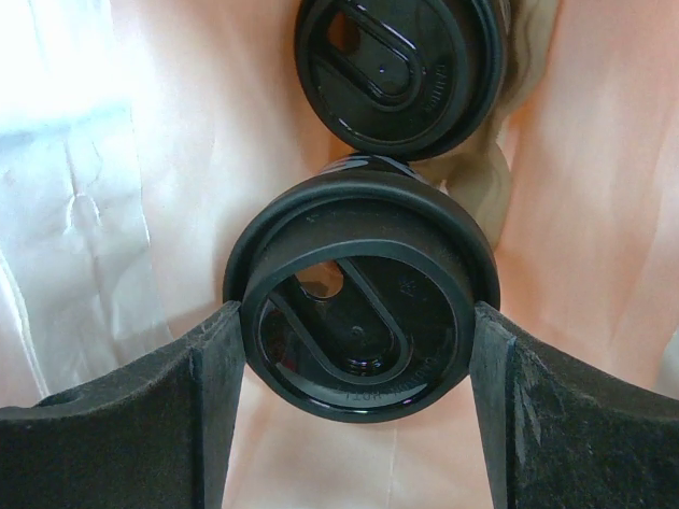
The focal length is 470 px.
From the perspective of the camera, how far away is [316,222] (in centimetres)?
12.9

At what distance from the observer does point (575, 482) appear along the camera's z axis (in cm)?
7.2

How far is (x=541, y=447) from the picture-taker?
85mm

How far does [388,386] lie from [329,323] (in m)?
0.029

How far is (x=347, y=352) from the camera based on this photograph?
14.6 centimetres

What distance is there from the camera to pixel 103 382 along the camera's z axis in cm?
8.7

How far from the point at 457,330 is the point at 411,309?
1.5 centimetres

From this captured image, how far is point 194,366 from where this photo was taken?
0.100 metres

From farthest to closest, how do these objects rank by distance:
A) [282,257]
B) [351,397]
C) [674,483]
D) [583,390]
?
[351,397] > [282,257] > [583,390] > [674,483]

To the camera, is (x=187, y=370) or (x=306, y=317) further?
(x=306, y=317)

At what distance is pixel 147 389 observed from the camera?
81 millimetres

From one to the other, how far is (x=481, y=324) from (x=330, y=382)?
0.052 metres

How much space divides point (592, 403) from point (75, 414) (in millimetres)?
73

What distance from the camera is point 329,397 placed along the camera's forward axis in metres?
0.151

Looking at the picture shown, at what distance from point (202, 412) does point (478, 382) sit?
0.076 metres

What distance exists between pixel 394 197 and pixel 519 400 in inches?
2.38

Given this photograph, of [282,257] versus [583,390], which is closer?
[583,390]

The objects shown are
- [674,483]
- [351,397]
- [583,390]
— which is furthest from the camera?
[351,397]

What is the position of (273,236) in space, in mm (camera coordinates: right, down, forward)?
(-19, -5, 135)

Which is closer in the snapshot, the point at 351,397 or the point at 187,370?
the point at 187,370

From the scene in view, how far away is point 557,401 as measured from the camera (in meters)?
0.079

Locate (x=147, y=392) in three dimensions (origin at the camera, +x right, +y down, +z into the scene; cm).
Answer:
(-3.3, 2.3, 8.0)

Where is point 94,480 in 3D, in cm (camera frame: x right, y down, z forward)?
(-3.4, 3.1, 6.4)
